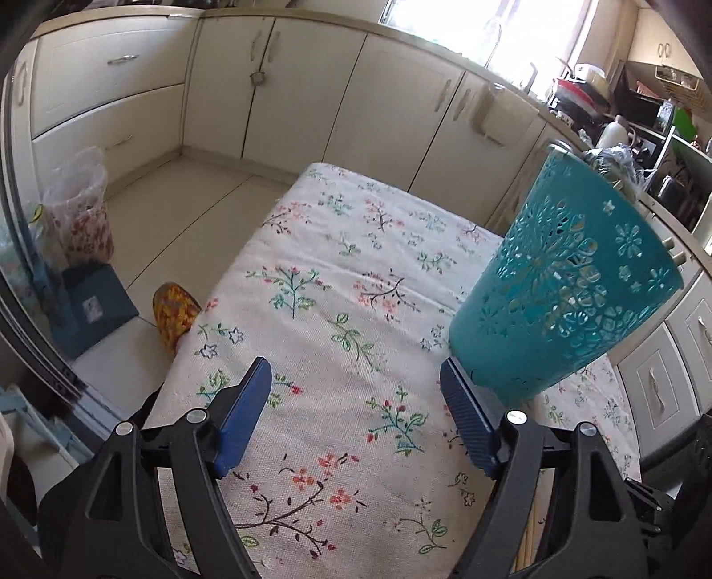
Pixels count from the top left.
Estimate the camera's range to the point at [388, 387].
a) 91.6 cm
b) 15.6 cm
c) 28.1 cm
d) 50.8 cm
b) 15.6 cm
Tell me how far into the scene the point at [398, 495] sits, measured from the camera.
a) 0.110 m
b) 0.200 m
a) 0.110 m
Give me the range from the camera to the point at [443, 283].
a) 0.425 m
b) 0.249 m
b) 0.249 m
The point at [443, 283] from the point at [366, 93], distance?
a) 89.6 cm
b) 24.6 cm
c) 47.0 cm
a) 89.6 cm
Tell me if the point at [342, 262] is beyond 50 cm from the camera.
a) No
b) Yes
a) No
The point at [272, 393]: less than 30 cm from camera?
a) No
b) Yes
b) Yes
